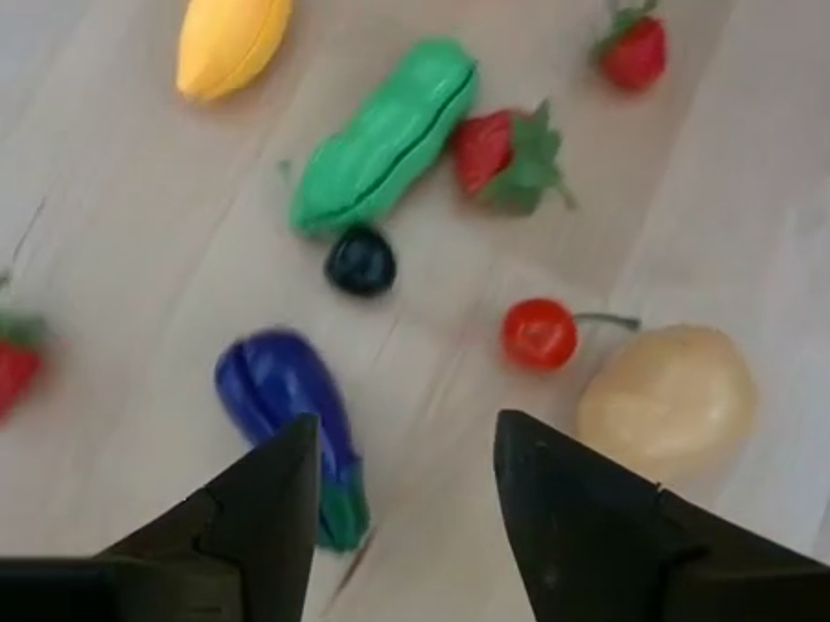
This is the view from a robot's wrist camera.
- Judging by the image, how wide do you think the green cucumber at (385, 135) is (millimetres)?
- 29 mm
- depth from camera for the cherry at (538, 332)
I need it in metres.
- 0.193 m
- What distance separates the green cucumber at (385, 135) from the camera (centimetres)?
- 20.0 cm
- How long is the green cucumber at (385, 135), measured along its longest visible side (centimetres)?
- 8.3 cm
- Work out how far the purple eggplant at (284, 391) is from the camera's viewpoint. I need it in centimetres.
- 18.0 cm
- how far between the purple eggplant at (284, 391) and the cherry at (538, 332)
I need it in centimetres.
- 8.4 cm
